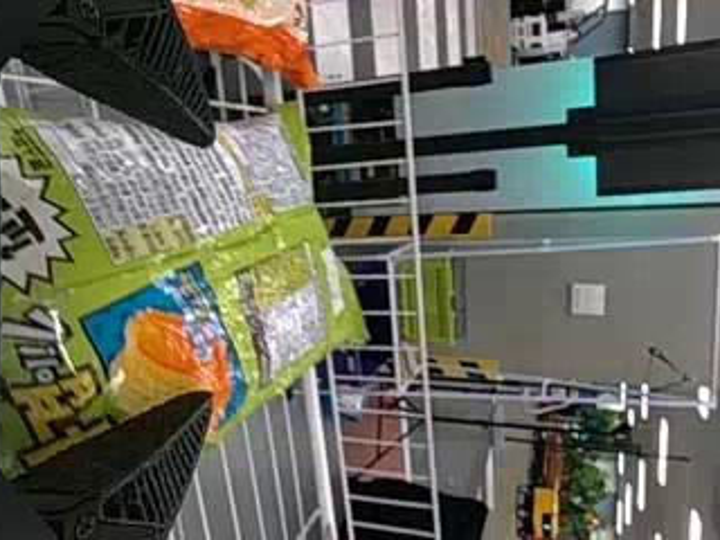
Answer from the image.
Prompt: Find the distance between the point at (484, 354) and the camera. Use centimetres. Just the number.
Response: 210.3

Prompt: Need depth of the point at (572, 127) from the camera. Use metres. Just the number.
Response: 1.076

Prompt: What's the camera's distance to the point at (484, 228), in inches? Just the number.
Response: 79.0

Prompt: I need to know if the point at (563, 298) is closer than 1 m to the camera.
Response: nope

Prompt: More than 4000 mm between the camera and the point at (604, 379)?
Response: nope

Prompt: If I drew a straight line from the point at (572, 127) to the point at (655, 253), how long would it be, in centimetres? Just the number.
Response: 95.3

